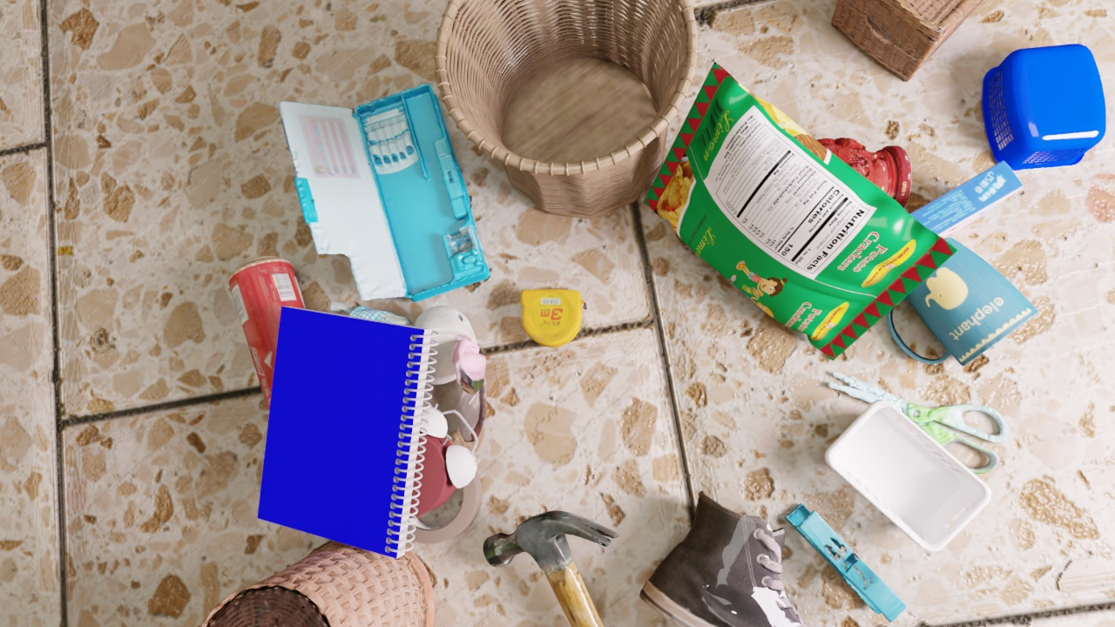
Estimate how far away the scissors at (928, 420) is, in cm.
77.5
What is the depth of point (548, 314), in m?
0.81
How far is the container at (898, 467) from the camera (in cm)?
74.6
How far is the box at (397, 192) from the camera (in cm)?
84.8
